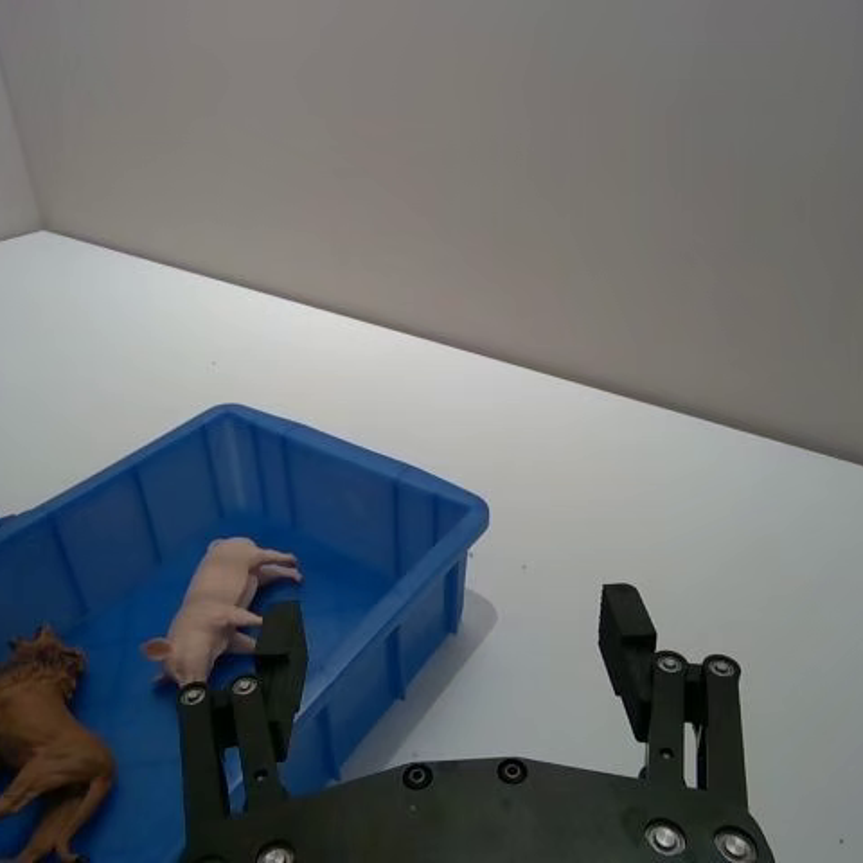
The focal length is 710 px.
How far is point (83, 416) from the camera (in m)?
0.539
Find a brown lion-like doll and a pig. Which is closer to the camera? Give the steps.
Brown lion-like doll: pixel (26, 723), depth: about 27.6 cm
Pig: pixel (238, 567), depth: about 35.8 cm
Compare the depths: 27.6 < 35.8
Answer: brown lion-like doll
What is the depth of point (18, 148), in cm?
85.8
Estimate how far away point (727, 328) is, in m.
0.506
